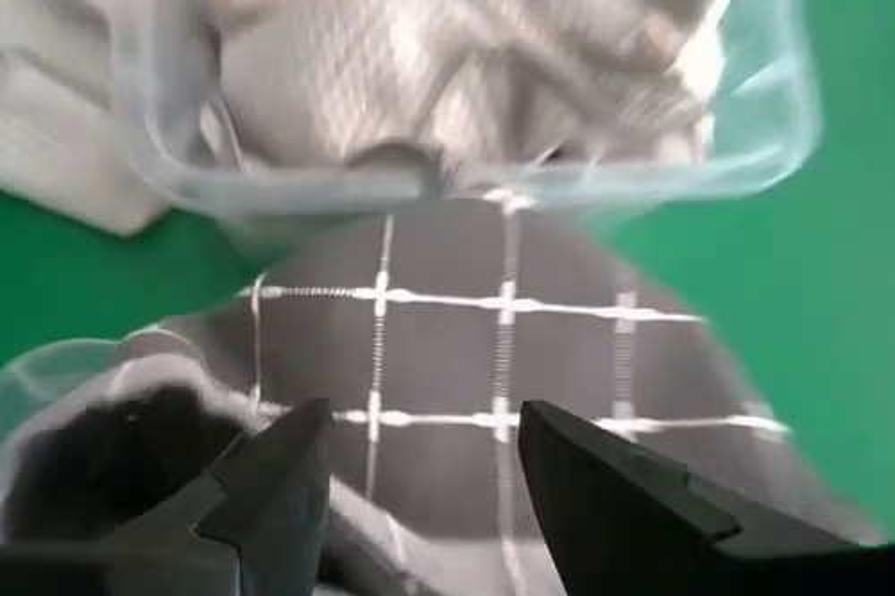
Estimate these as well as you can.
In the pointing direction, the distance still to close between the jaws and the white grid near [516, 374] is 6 centimetres.
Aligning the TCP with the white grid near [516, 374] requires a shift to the right.
